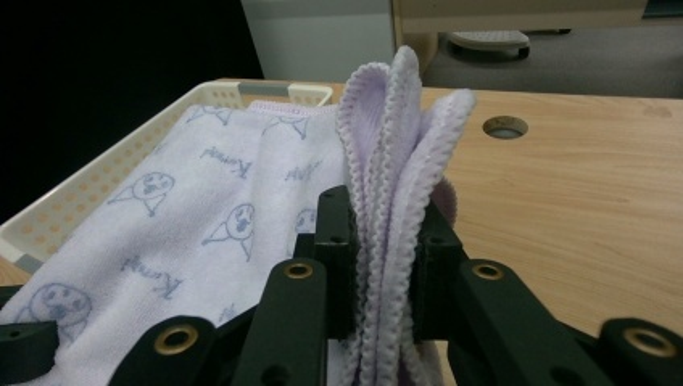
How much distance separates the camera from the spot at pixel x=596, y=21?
That's 112.1 centimetres.
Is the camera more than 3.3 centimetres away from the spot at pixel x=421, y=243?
yes
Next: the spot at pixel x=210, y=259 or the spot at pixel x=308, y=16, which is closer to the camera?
The spot at pixel x=210, y=259 is the nearer one.
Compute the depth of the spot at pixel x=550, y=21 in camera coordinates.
Close to 117.6 centimetres.
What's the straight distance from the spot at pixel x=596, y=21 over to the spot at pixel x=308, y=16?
Looks like 103.6 centimetres.
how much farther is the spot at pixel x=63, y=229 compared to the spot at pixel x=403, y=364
Around 27.1 centimetres, I think.
